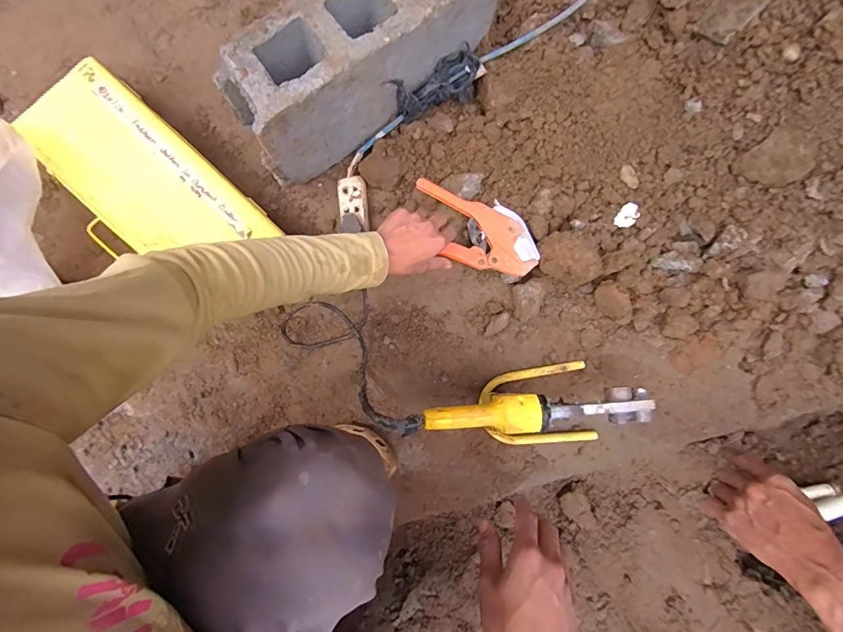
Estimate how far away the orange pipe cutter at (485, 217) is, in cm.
63.8
